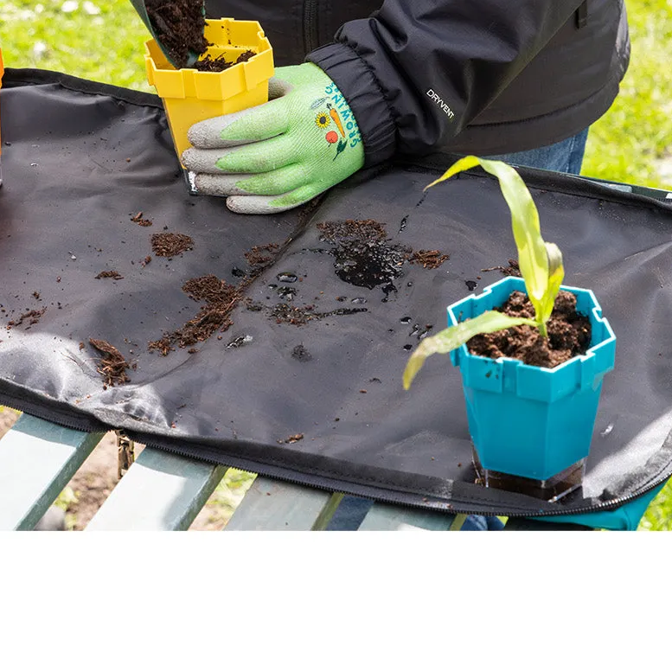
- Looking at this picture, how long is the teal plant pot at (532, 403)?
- close to 10.8 cm
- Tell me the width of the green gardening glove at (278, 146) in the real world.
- That'd be about 7.7 cm.
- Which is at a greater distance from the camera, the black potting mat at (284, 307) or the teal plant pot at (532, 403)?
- I think the black potting mat.
